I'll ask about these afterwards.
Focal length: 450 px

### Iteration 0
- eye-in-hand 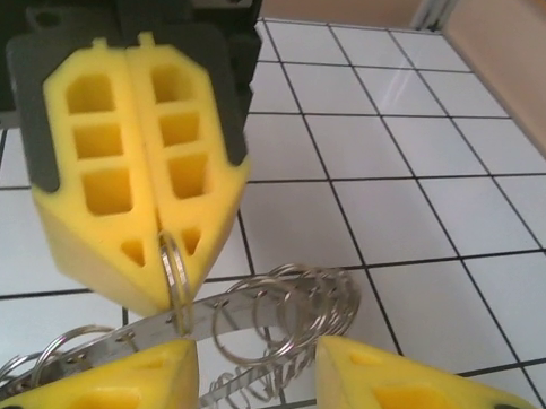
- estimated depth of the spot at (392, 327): 35.9 centimetres

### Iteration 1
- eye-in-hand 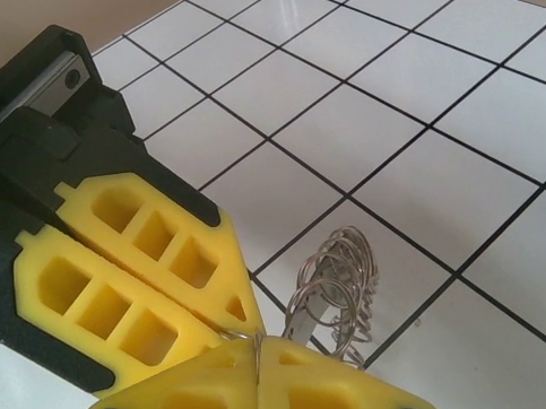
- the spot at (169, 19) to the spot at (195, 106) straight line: 19.7 centimetres
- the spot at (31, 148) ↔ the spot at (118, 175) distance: 2.2 centimetres
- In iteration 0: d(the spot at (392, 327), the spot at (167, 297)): 29.8 centimetres
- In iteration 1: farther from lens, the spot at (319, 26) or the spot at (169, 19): The spot at (169, 19)
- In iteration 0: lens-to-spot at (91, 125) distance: 9.8 centimetres
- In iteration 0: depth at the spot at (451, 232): 44.2 centimetres
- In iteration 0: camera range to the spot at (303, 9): 71.0 centimetres
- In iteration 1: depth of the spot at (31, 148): 10.7 centimetres
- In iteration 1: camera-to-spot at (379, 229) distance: 33.6 centimetres
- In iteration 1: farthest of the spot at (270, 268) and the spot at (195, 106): The spot at (195, 106)
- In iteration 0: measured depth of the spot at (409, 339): 35.5 centimetres
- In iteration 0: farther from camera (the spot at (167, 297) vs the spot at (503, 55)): The spot at (503, 55)
